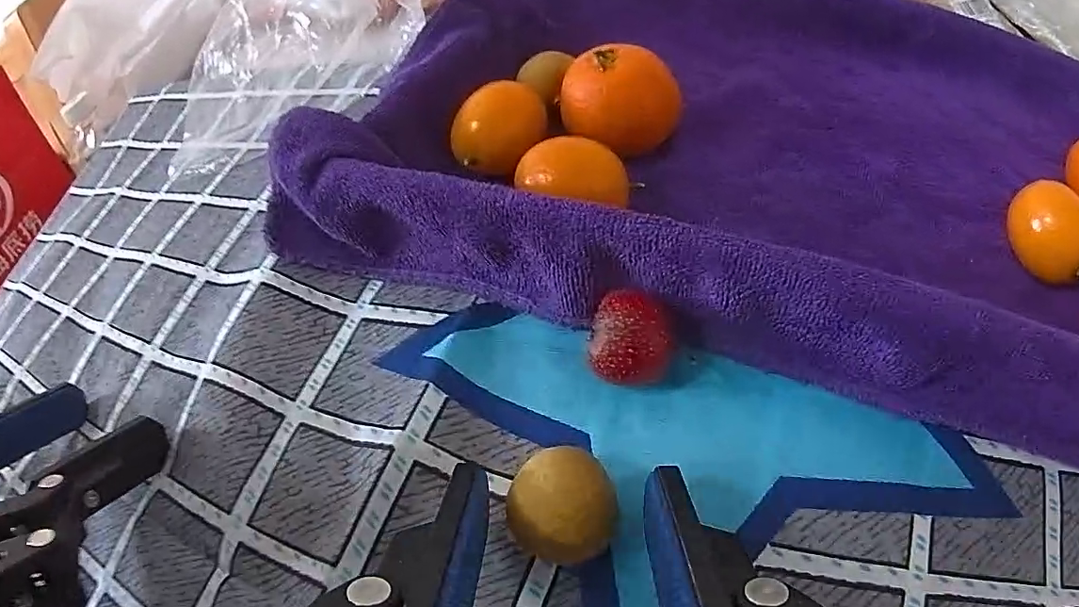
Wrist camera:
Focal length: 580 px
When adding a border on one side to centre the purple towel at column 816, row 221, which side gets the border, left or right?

right

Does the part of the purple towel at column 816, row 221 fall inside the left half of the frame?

no

